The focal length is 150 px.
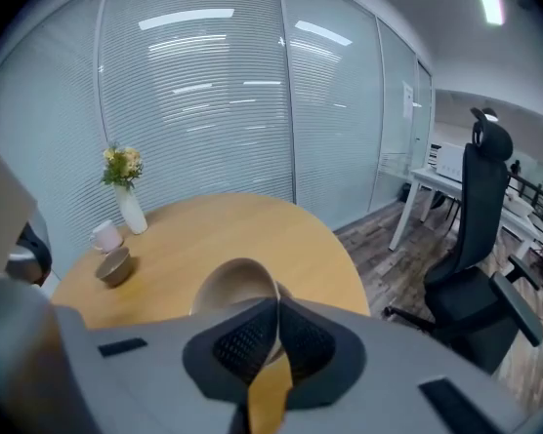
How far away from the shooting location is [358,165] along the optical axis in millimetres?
1274

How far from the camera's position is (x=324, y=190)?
1.23m

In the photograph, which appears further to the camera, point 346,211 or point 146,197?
point 346,211

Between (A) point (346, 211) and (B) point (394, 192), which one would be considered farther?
(B) point (394, 192)

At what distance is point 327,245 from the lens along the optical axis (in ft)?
1.02

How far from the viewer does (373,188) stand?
5.038ft

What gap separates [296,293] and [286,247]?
11.6 cm

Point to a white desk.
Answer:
(438, 182)

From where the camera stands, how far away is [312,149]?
3.316ft

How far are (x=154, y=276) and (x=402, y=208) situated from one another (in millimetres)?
2700

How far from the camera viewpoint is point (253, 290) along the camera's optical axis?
14.8 cm

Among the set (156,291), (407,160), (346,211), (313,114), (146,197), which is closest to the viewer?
(156,291)

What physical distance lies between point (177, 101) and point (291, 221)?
2.748ft

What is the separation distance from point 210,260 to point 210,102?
814mm

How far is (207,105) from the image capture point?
2.154 feet

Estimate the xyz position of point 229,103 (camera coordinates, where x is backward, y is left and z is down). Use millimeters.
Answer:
(-694, 238, -627)

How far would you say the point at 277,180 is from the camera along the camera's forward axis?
1029 mm

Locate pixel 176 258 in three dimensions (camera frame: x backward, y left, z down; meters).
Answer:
(-0.322, 0.236, 0.101)
